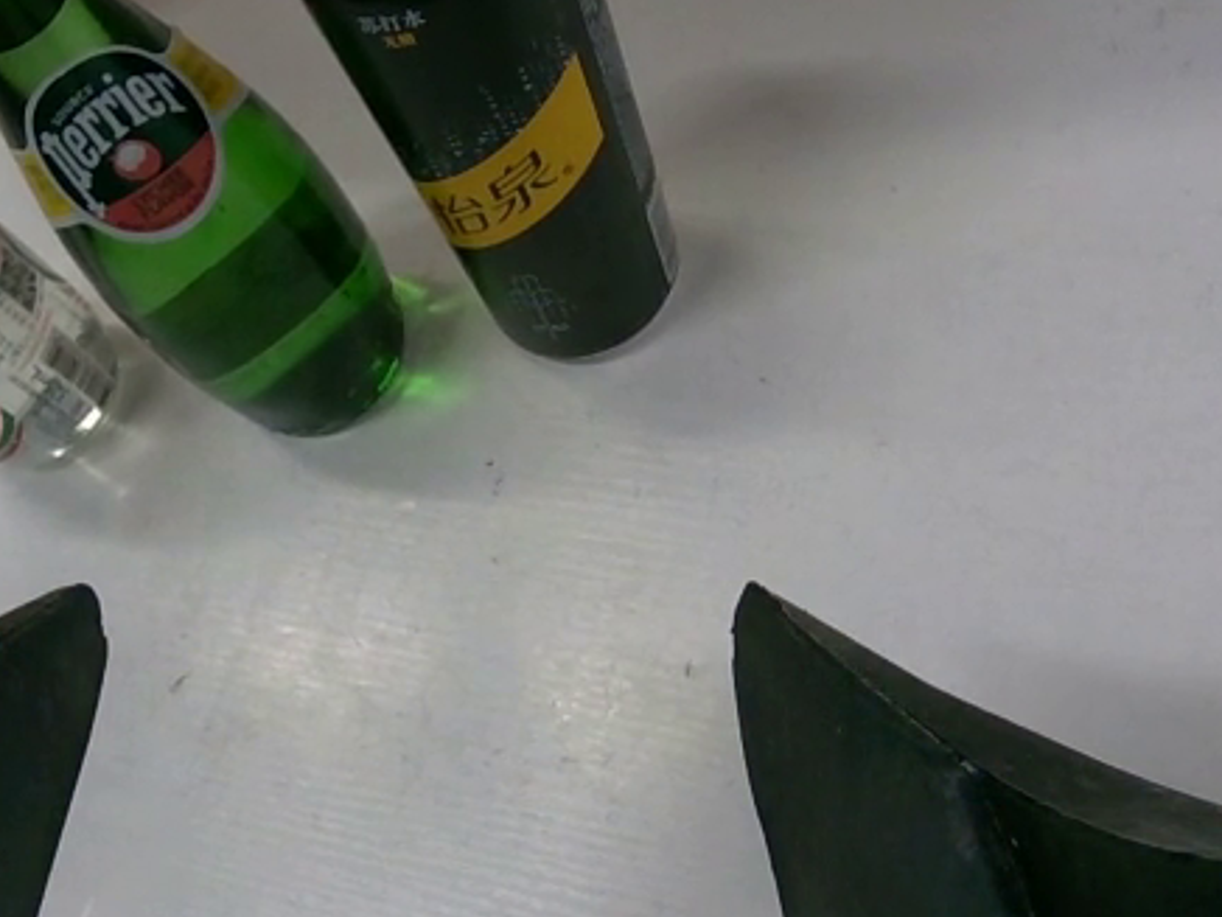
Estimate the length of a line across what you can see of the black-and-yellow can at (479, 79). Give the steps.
True size ≈ 5.4 cm
Endpoints: (371, 111), (616, 39)
Apparent size = √((616 − 371)² + (111 − 39)²) = 255 px
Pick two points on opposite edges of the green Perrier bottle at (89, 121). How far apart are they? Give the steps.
True size ≈ 4.7 cm
Endpoints: (22, 172), (192, 44)
Apparent size = √((192 − 22)² + (172 − 44)²) = 213 px
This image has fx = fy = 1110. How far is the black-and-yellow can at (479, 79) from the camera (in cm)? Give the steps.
Depth = focal length × true size / apparent size = 1110 × 5.4 / 255 = 23.5 cm
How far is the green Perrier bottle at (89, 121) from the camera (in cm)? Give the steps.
Depth = focal length × true size / apparent size = 1110 × 4.7 / 213 = 24.5 cm
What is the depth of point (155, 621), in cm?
33.3
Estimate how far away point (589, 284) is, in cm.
28.2
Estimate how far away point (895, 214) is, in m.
0.30
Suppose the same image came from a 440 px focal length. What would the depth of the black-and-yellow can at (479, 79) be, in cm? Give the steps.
Depth = focal length × true size / apparent size = 440 × 5.4 / 255 = 9.3 cm
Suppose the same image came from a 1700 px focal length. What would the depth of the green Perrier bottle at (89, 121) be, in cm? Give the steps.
Depth = focal length × true size / apparent size = 1700 × 4.7 / 213 = 37.5 cm
